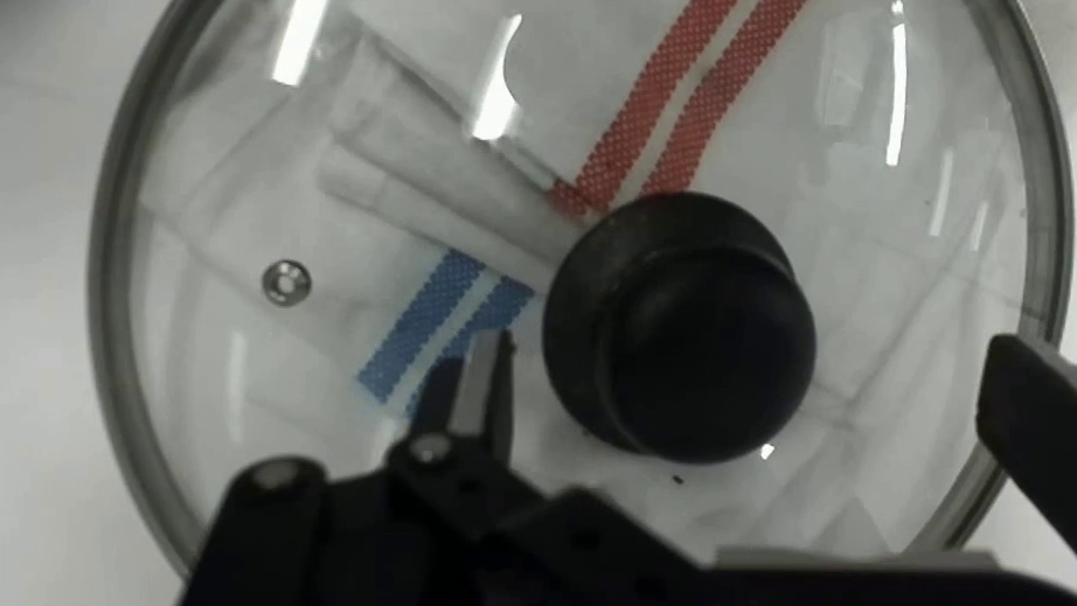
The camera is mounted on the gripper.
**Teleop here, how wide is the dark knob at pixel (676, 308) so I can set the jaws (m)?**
0.054m

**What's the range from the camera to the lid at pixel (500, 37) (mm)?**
That's 183mm.

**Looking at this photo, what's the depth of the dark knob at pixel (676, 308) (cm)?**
Around 15.8cm.

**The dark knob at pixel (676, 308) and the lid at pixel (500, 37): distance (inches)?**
About 2.8in apart.

